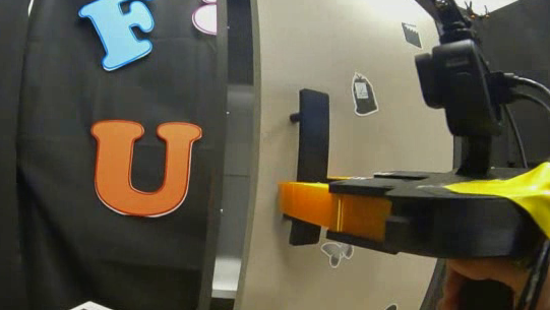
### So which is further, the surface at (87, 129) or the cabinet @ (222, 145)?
the surface at (87, 129)

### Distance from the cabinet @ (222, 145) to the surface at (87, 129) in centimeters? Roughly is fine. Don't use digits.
fifty-nine centimetres

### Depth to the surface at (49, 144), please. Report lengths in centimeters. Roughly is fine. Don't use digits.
seventy-four centimetres

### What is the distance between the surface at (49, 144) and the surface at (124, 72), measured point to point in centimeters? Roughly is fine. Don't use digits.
thirty-two centimetres

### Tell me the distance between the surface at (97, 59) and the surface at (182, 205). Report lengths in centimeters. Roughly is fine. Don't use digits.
fifty-five centimetres

